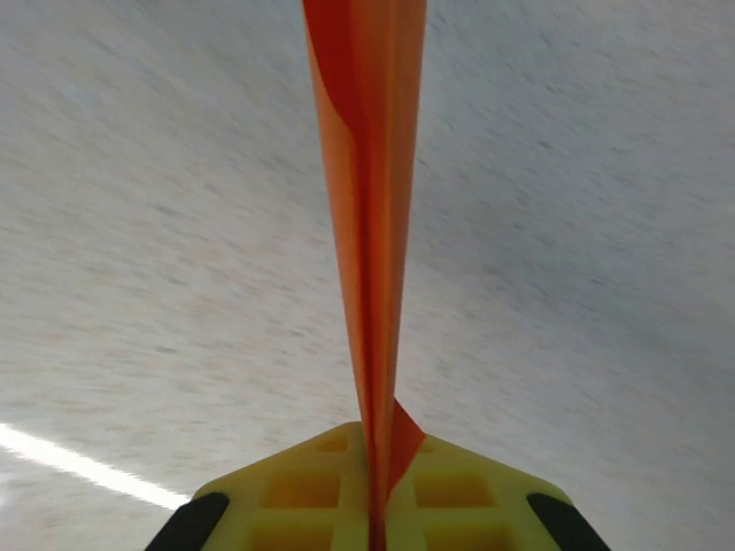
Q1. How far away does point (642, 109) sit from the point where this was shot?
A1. Looks like 33.7 centimeters.

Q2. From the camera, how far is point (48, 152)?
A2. It's roughly 22.5 centimeters from the lens.

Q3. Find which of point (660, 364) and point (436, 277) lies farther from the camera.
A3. That would be point (660, 364).

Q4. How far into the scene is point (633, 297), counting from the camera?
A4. It's about 33.0 centimeters away.

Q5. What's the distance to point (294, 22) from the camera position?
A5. I'd say 26.3 centimeters.

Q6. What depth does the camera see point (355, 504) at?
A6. 6.1 centimeters or so.

